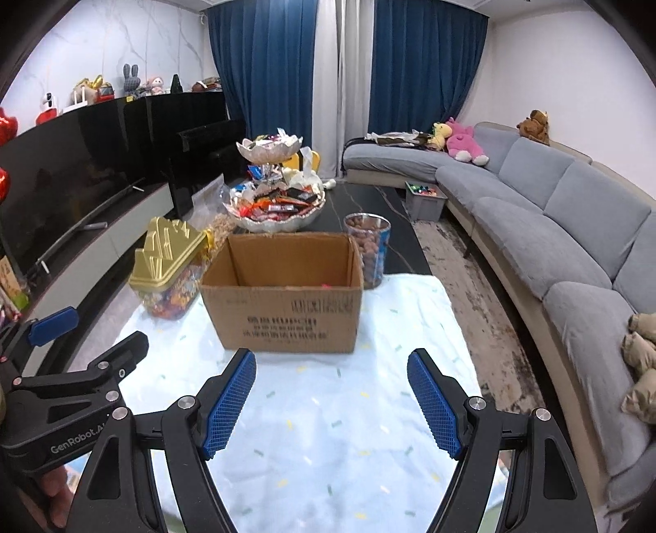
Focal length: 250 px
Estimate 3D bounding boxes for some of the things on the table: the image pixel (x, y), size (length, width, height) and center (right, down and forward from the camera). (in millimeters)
- brown cardboard box: [301, 292]; [246, 156, 148]; [-72, 47, 423] mm

